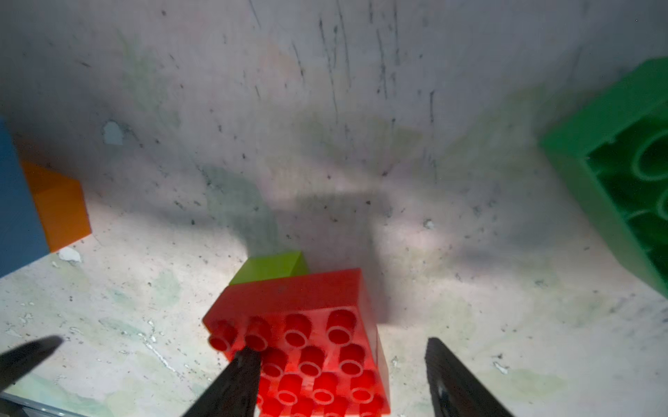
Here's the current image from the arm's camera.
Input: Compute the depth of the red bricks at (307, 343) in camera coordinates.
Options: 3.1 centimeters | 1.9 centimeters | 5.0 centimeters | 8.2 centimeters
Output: 8.2 centimeters
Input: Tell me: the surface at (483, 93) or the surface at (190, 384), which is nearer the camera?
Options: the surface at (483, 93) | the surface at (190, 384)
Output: the surface at (483, 93)
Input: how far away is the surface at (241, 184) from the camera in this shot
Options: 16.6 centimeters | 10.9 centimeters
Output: 10.9 centimeters
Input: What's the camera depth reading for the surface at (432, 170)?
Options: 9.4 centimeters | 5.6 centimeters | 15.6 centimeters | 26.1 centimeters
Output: 9.4 centimeters
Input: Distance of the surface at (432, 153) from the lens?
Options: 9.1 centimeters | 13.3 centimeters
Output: 9.1 centimeters
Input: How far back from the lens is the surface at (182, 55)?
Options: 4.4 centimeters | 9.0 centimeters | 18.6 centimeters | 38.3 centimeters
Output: 9.0 centimeters
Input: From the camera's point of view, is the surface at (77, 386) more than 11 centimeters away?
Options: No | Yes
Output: Yes
